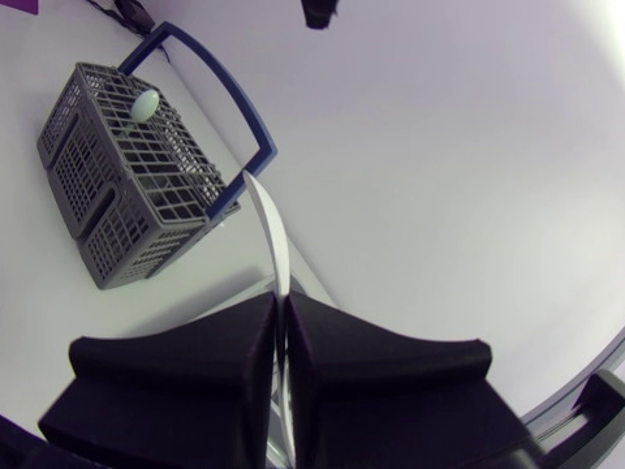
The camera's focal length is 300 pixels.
point-to-point distance the surface at (171, 140)–the surface at (331, 175) ... 50.3 centimeters
the surface at (331, 175) vs the surface at (39, 196) nearer ... the surface at (39, 196)
camera distance the surface at (501, 215) minus the surface at (83, 168) ... 42.7 centimeters
distance camera to the surface at (219, 248) ... 46.9 centimeters
larger camera distance the surface at (171, 140) or the surface at (442, 283) ... the surface at (442, 283)
